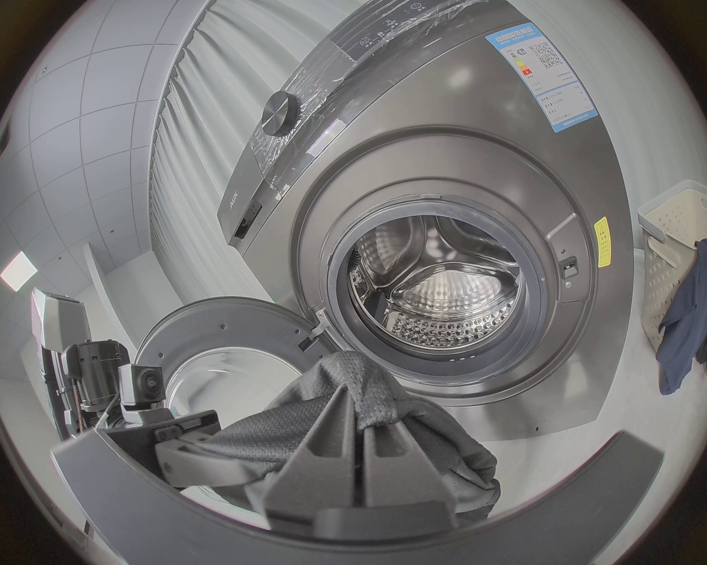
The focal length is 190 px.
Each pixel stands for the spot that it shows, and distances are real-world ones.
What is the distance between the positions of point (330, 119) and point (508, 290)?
22.13 inches

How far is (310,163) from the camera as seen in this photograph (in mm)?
211

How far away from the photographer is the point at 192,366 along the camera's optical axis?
0.245 metres

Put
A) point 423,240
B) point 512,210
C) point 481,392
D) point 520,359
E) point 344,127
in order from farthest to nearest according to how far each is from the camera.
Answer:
point 423,240 > point 481,392 > point 520,359 > point 344,127 > point 512,210

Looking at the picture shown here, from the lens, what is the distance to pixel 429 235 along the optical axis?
0.465 metres

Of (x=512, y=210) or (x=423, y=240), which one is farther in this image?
(x=423, y=240)

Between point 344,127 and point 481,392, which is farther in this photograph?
point 481,392

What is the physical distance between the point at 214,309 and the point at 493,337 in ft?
1.579

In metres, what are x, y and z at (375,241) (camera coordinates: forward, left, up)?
(0.554, -0.063, 0.121)

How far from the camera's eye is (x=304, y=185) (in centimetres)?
23.1

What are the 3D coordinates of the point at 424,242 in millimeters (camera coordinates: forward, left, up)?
(483, -184, 105)

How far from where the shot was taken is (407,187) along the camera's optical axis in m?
0.191

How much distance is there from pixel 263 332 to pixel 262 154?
282 mm

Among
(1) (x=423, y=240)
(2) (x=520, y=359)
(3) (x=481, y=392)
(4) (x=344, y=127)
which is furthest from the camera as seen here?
(1) (x=423, y=240)

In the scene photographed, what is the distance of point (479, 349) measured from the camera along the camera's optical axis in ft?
0.996

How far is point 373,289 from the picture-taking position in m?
0.649

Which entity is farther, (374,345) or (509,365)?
(374,345)

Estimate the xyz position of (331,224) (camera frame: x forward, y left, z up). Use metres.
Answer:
(0.258, 0.031, 0.080)

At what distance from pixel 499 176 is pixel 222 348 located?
439 mm

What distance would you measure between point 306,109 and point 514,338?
1.338ft

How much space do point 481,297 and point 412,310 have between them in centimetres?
20.7

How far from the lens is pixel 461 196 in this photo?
169 millimetres

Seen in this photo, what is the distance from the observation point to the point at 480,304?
0.479 metres
